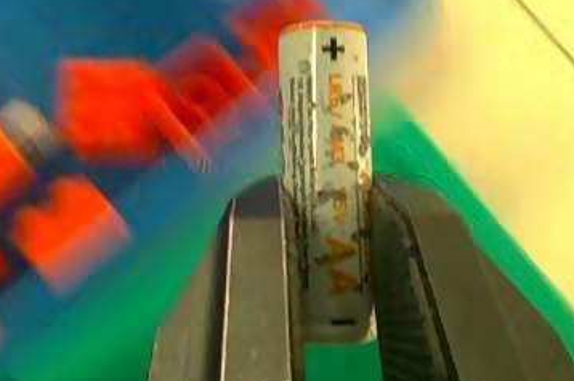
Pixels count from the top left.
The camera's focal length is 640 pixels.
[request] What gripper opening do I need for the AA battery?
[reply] 0.013 meters.
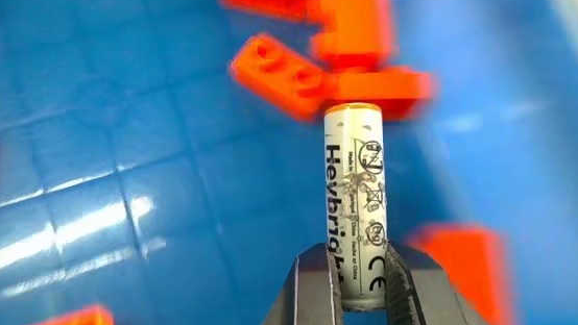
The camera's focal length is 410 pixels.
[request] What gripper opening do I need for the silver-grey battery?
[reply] 0.014 meters.
